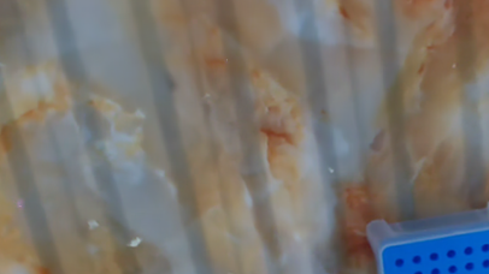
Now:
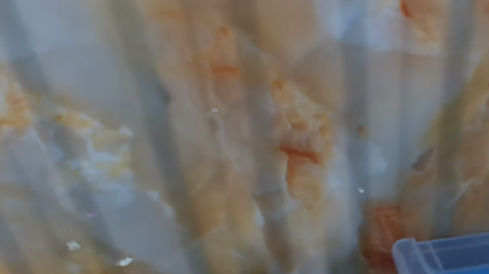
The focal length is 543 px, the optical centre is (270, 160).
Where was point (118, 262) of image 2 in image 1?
[129, 243]
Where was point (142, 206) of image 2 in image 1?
[151, 184]
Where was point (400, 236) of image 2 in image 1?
[371, 217]
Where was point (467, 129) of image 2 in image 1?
[410, 111]
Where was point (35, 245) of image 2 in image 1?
[62, 224]
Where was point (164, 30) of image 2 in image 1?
[170, 30]
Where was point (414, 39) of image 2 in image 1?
[354, 34]
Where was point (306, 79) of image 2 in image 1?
[276, 69]
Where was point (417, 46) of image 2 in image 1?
[357, 40]
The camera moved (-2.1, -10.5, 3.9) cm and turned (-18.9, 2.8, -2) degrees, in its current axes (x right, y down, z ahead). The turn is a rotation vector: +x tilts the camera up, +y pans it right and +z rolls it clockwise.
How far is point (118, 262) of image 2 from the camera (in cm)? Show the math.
Same point in image 1: (129, 243)
Lens distortion: small
With the camera's turn undone = (129, 243) rotated by (18.9, -2.8, 2) degrees = (99, 56)
Disparity in y = 56 - 262 = -206 px
Pixels from centre = 56 - 160 = -104 px
Depth = (focal length * move down - pixels from centre * move ahead) / disparity = (543 * (-10.5) - (-104) * 3.9) / (-206) = (-5701.5 - (-405.6)) / (-206) = -5295.9 / (-206) = 25.7 cm
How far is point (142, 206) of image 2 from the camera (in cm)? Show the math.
Same point in image 1: (151, 184)
Lens distortion: small
With the camera's turn undone = (151, 184) rotated by (18.9, -2.8, 2) degrees = (119, -5)
Disparity in y = -5 - 206 = -211 px
Pixels from centre = -5 - 160 = -165 px
Depth = (focal length * move down - pixels from centre * move ahead) / disparity = (543 * (-10.5) - (-165) * 3.9) / (-211) = (-5701.5 - (-643.5)) / (-211) = -5058 / (-211) = 24.0 cm
